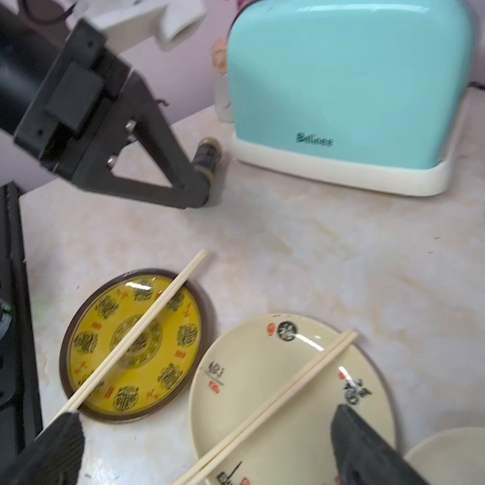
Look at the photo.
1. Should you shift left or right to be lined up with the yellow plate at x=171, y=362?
left
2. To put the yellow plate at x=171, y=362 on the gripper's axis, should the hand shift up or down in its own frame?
Down.
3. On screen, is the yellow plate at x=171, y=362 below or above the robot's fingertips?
Above.
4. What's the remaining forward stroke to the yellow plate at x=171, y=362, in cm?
Roughly 16.2 cm.
